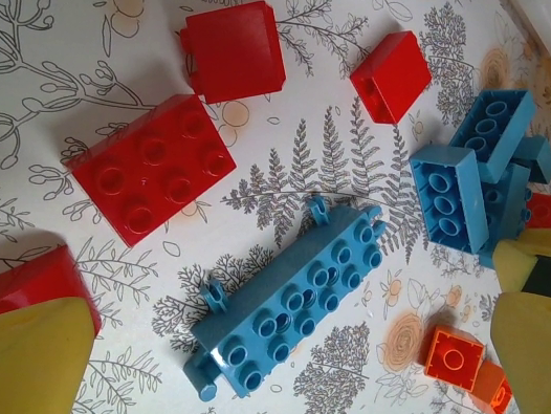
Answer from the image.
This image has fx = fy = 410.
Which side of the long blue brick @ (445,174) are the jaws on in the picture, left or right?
Left.
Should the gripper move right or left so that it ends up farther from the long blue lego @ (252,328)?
Right.
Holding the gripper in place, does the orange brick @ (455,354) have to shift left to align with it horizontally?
Yes.
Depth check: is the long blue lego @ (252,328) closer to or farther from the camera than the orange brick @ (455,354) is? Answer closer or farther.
Closer.
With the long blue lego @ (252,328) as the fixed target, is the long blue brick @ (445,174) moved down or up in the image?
Down.
